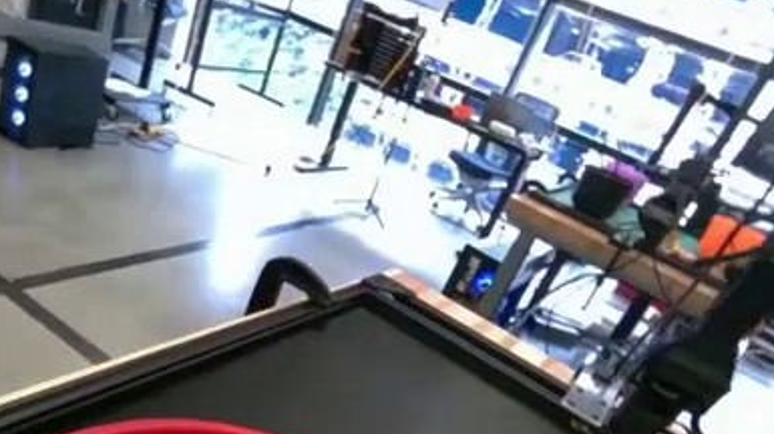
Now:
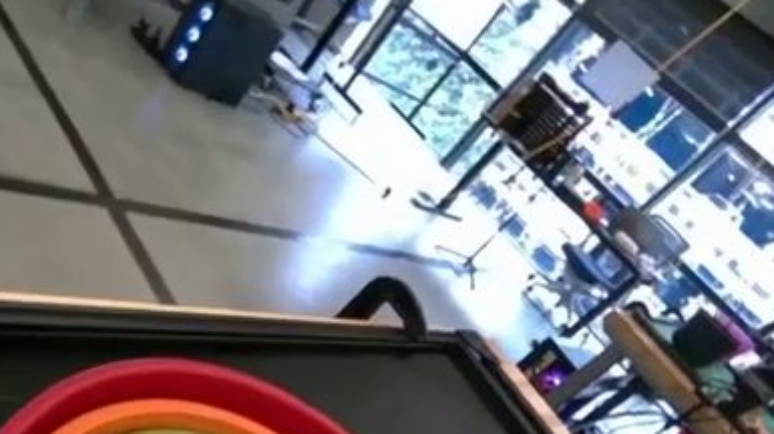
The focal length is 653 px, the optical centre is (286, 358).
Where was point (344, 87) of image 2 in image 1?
[188, 87]
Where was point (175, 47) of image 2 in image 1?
[9, 113]
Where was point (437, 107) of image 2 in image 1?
[285, 71]
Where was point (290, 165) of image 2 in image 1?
[166, 181]
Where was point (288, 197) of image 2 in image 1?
[176, 212]
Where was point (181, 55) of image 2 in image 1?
[18, 118]
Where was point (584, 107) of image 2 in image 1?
[414, 20]
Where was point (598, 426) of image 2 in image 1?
[542, 306]
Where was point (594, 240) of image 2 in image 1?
[474, 138]
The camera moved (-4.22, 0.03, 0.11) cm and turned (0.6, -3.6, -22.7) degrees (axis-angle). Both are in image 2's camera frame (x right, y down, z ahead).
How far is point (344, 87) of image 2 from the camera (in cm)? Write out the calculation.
In image 1: (188, 87)
Lens distortion: small
Without the rotation = (188, 87) rotated by (-0.6, 3.6, 22.7) degrees = (339, 87)
Disparity in x = 339 - 344 = -5 px, too small to triangulate
Depth by eye ≈ 516.4 cm
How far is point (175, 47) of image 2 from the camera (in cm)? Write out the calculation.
In image 1: (9, 113)
Lens distortion: small
Without the rotation = (9, 113) rotated by (-0.6, 3.6, 22.7) degrees = (167, 47)
Disparity in x = 167 - 175 = -8 px, too small to triangulate
Depth by eye ≈ 344.8 cm
